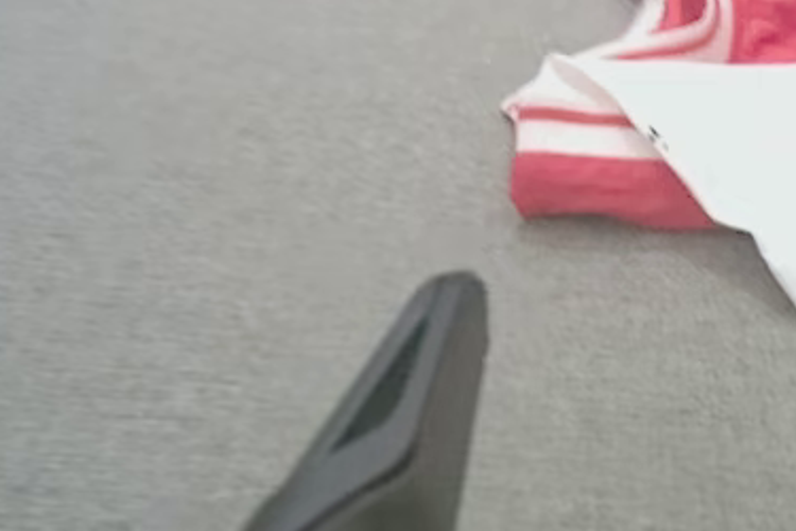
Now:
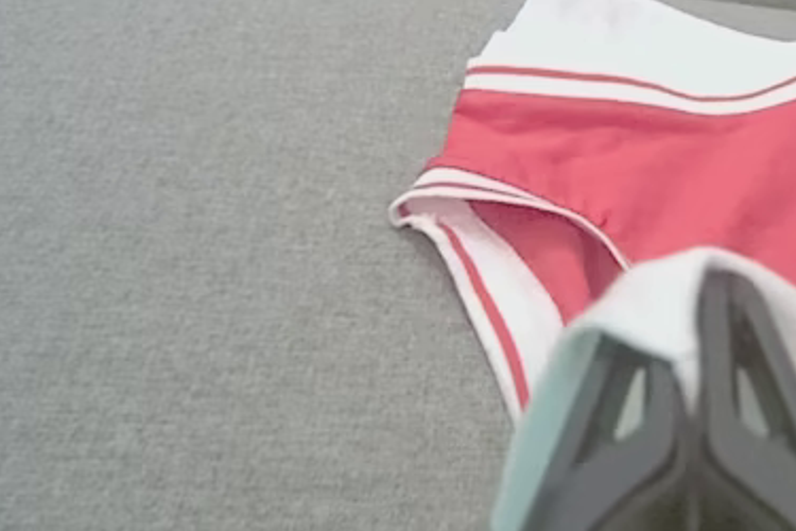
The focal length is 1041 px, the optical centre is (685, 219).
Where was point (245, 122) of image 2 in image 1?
[331, 76]
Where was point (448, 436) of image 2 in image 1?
[542, 414]
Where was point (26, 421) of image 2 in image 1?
[80, 375]
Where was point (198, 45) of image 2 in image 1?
[286, 0]
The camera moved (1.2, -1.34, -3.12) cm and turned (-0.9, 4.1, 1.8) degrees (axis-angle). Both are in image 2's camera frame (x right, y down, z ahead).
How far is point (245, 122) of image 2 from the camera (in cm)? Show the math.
Same point in image 1: (331, 76)
Lens distortion: small
Corrected for the turn = (331, 76) rotated by (0.9, -4.1, -1.8) degrees = (240, 68)
Shift in y = 68 − 122 = -54 px
Pixels from centre = 68 − 219 = -151 px
Depth = (focal length × move down − pixels from centre × move ahead) ÷ shift = (1041 × (-1.34) − (-151) × (-3.12)) ÷ (-54) = (-1394.94 − 471.12) ÷ (-54) = -1866.06 ÷ (-54) = 34.6 cm
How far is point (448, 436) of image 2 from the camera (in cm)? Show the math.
Same point in image 1: (542, 414)
Lens distortion: small
Corrected for the turn = (542, 414) rotated by (0.9, -4.1, -1.8) degrees = (472, 405)
Shift in y = 405 − 436 = -31 px
Pixels from centre = 405 − 219 = 186 px
Depth = (focal length × move down − pixels from centre × move ahead) ÷ shift = (1041 × (-1.34) − 186 × (-3.12)) ÷ (-31) = (-1394.94 − (-580.32)) ÷ (-31) = -814.62 ÷ (-31) = 26.3 cm
